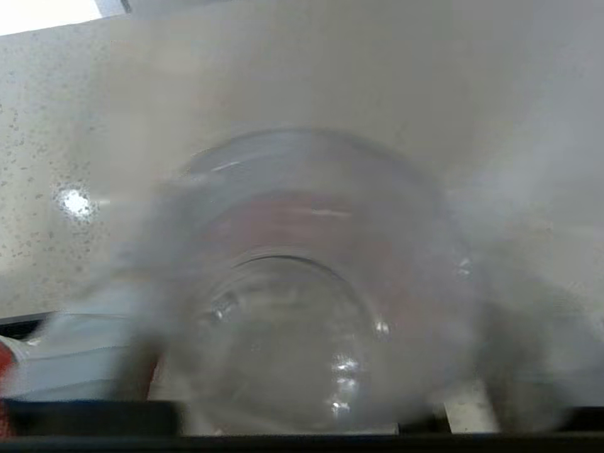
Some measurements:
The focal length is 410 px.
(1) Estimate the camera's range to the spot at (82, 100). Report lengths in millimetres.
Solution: 223 mm
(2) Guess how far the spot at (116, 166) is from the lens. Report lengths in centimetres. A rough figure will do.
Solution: 20 cm
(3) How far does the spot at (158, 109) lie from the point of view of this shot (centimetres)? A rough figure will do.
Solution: 22 cm
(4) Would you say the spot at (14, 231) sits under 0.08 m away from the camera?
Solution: no
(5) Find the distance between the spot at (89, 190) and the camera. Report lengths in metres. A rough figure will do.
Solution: 0.20 m
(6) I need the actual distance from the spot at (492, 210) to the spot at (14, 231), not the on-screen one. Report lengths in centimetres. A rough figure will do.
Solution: 23 cm
